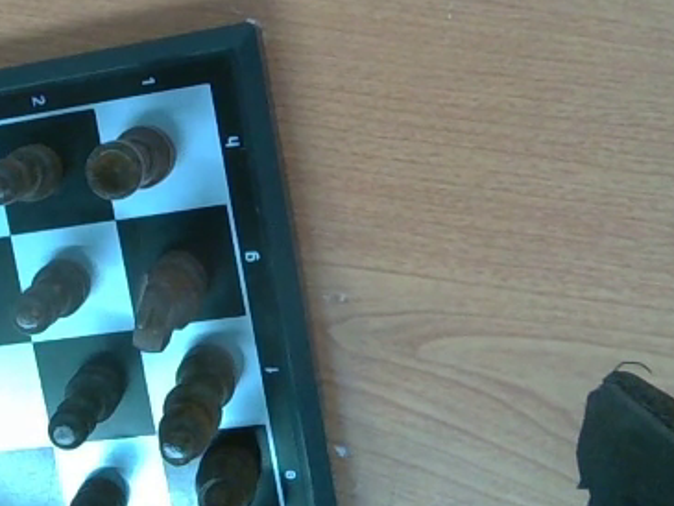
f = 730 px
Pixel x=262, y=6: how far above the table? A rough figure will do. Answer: Its height is 0.00 metres.
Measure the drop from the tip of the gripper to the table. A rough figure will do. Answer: I'd estimate 0.12 metres.
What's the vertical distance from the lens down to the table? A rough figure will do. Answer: It's 0.21 metres up.
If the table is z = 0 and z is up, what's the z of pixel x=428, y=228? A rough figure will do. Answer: It's 0.00 metres up.
